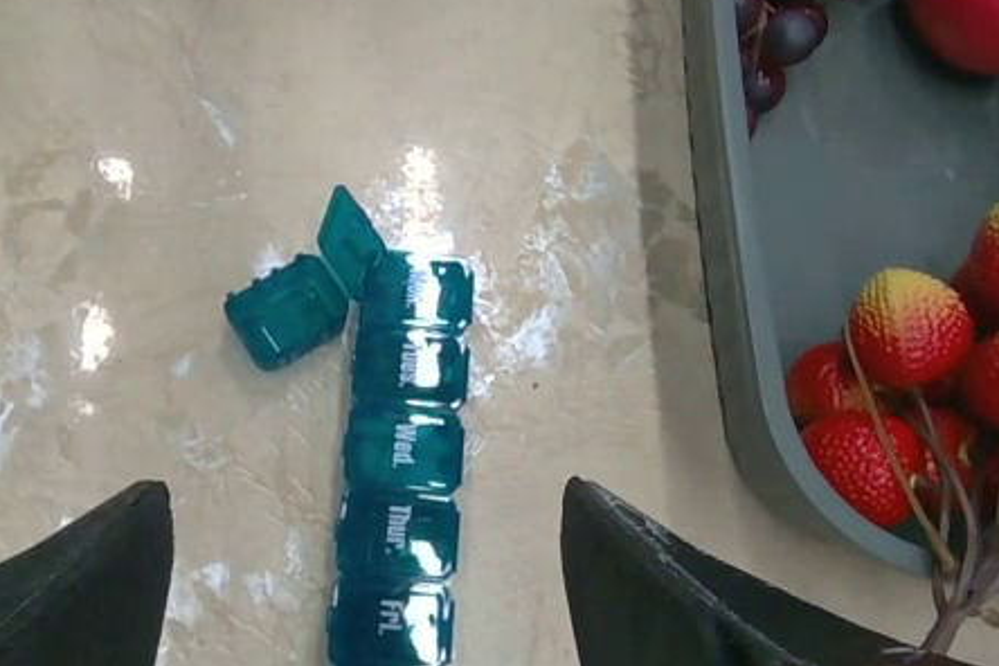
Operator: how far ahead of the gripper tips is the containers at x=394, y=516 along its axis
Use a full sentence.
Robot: The axial distance from the jaws to the containers at x=394, y=516 is 7.4 centimetres.
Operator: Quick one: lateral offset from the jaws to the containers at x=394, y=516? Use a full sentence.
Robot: Seen from the wrist camera, the containers at x=394, y=516 is offset from the fingertips by 0.8 centimetres to the right.
